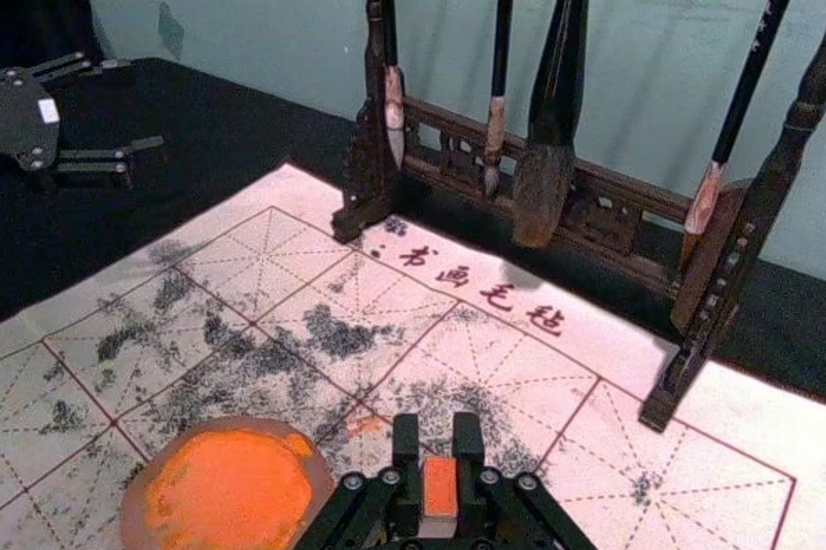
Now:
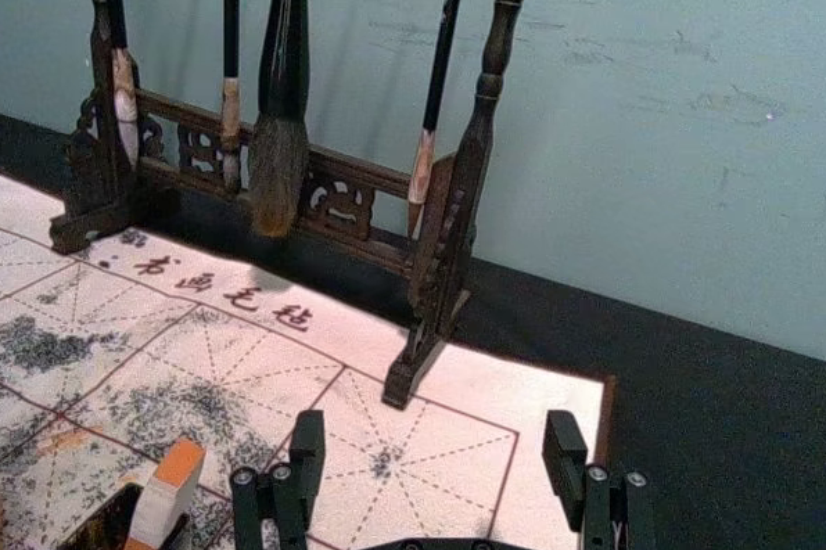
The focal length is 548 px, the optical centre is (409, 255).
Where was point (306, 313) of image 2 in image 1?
[559, 316]
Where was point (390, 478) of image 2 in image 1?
[650, 507]
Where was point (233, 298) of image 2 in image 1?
[489, 295]
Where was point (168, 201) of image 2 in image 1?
[422, 189]
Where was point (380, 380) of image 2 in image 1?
[636, 396]
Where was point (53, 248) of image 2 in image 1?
[334, 237]
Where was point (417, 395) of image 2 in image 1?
[676, 418]
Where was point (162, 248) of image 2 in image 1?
[421, 238]
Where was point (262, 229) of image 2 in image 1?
[523, 240]
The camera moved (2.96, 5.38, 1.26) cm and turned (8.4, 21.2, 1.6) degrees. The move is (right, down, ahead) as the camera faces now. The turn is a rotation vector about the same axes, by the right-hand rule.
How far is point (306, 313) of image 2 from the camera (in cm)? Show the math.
Match in image 1: (559, 316)
Lens distortion: small
Without the rotation = (559, 316) rotated by (-8.4, -21.2, -1.6) degrees = (356, 395)
Disparity in y = 395 - 313 = 82 px
Pixels from centre = 395 - 255 = 140 px
Depth = (focal length * move down - pixels from centre * move ahead) / disparity = (548 * 5.38 - 140 * 1.26) / 82 = (2948.24 - 176.4) / 82 = 2771.84 / 82 = 33.8 cm
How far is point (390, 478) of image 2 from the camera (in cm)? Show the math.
Match in image 1: (650, 507)
Lens distortion: small
Without the rotation = (650, 507) rotated by (-8.4, -21.2, -1.6) degrees = (450, 579)
Disparity in y = 579 - 478 = 101 px
Pixels from centre = 579 - 255 = 324 px
Depth = (focal length * move down - pixels from centre * move ahead) / disparity = (548 * 5.38 - 324 * 1.26) / 101 = (2948.24 - 408.24) / 101 = 2540 / 101 = 25.1 cm
